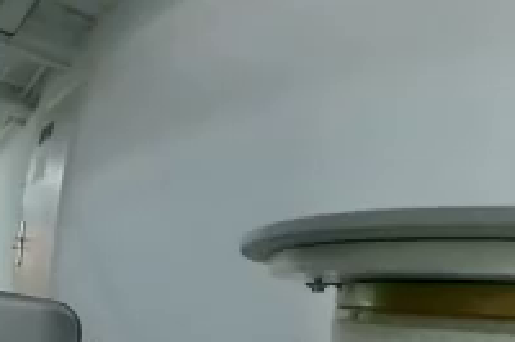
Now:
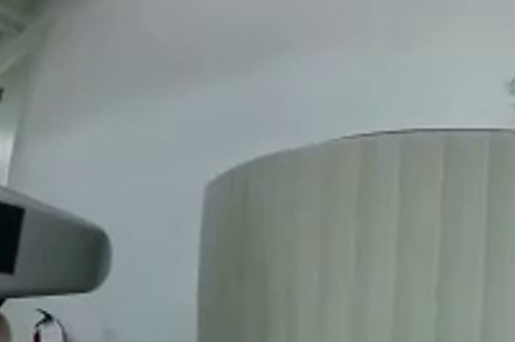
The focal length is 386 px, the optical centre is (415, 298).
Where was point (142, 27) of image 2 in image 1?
[179, 61]
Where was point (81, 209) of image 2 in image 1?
[125, 242]
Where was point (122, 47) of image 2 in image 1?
[161, 82]
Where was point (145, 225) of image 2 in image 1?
[184, 260]
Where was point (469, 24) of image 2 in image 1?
[507, 38]
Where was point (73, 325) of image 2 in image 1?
out of view
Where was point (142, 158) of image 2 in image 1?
[181, 193]
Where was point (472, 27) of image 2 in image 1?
[510, 41]
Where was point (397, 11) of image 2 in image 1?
[429, 30]
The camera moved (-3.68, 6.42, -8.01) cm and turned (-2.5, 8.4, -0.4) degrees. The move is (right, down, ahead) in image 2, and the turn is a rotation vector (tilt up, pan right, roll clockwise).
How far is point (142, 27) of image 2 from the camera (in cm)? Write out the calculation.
Same point in image 1: (179, 61)
Lens distortion: too large to triangulate
Depth by eye ≈ 122.5 cm
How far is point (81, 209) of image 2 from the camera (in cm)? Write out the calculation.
Same point in image 1: (125, 242)
Lens distortion: too large to triangulate
Depth by eye ≈ 128.6 cm
